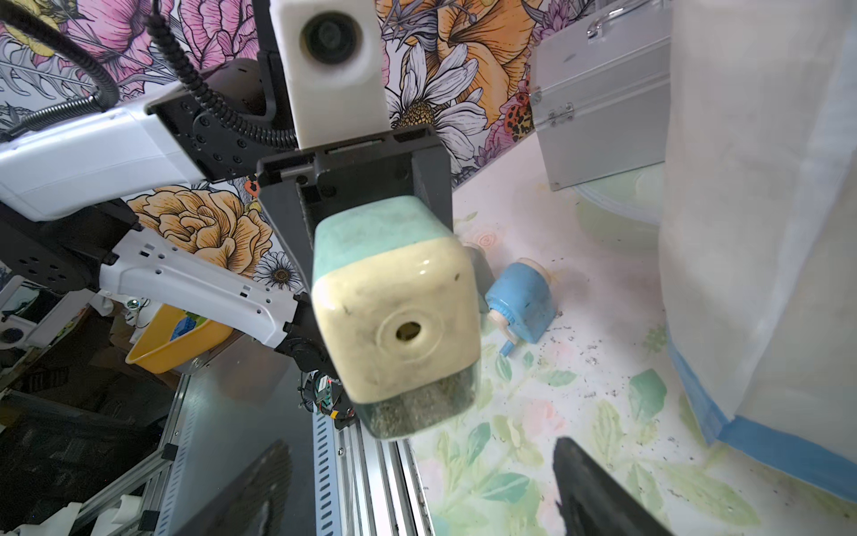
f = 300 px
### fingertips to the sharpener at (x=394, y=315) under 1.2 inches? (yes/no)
no

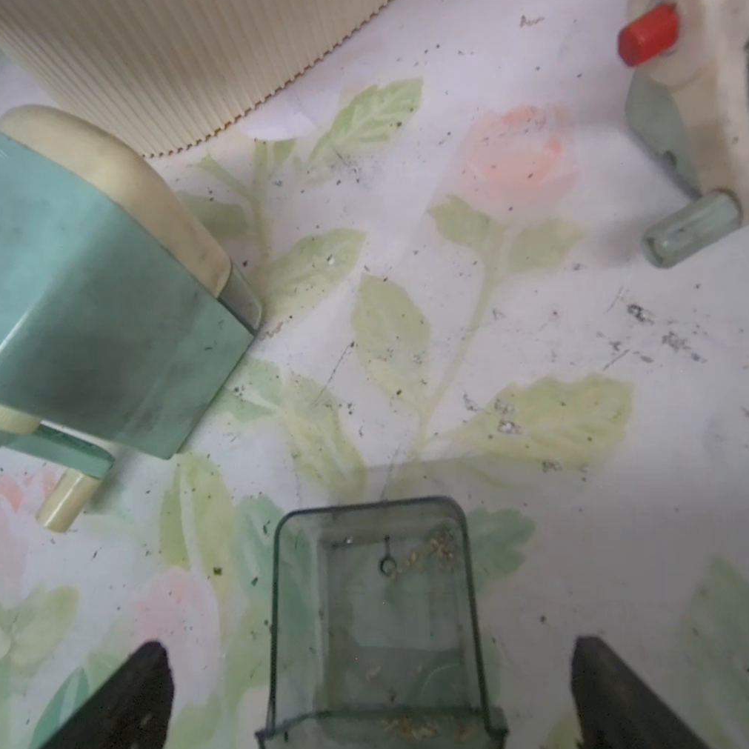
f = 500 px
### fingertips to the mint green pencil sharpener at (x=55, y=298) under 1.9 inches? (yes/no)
no

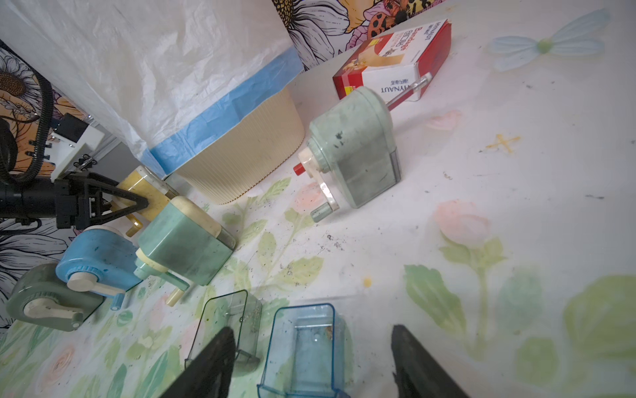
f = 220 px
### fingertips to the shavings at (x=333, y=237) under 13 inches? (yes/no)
yes

